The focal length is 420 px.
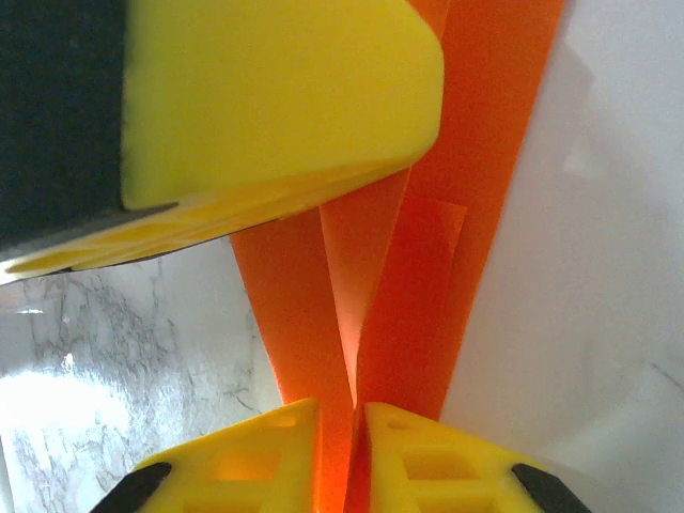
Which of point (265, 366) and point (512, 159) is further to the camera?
point (265, 366)

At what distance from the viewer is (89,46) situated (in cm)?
3.2

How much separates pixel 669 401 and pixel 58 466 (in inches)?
9.02

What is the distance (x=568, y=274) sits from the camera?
0.08m

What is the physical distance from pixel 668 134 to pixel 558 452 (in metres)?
0.06

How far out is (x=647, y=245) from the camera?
0.228 ft

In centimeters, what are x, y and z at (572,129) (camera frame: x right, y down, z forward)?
(4.3, -2.4, 7.8)

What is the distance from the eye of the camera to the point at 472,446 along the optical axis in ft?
0.23

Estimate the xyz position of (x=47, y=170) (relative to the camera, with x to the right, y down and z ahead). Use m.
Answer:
(-0.023, -0.007, 0.033)

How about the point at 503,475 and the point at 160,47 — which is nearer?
the point at 160,47

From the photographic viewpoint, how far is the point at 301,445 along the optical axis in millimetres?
71

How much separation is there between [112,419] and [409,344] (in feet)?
0.45

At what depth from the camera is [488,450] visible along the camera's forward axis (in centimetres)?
6.9

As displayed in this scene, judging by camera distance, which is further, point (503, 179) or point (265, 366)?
point (265, 366)

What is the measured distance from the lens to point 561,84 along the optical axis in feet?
0.26

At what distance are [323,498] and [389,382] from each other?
0.04 meters

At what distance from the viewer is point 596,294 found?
0.240 feet

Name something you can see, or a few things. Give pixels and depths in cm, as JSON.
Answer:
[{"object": "paper", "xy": [470, 160], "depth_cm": 8.5}]
